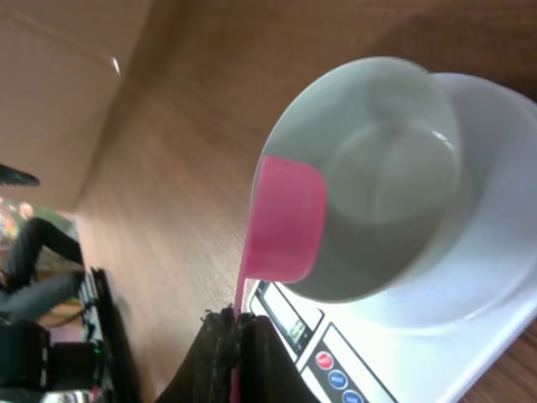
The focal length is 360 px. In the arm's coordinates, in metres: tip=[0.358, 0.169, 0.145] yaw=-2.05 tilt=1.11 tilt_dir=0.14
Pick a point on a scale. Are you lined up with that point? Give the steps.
Scale: at (401, 346)
Spot straight below the gripper: (451, 341)
Gap right in the picture ~ -0.026 m
Gap up in the picture ~ -0.001 m
Picture right, in the arm's axes = (cos(yaw), sin(yaw)) = (cos(-2.05), sin(-2.05)) = (-0.461, -0.887)
Picture up, in the arm's axes = (-sin(yaw), cos(yaw)) = (0.887, -0.461)
Move = gap right * picture right + gap up * picture up = -0.026 * (-0.461, -0.887) + (-0.001) * (0.887, -0.461) = (0.011, 0.024) m
Goal = tip + move = (0.358, 0.169) + (0.011, 0.024) = (0.369, 0.193) m
Distance to move = sqrt(0.011**2 + 0.024**2) = 0.026 m
Lined up (within 0.02 m)? 0.026 >= 0.02, so no
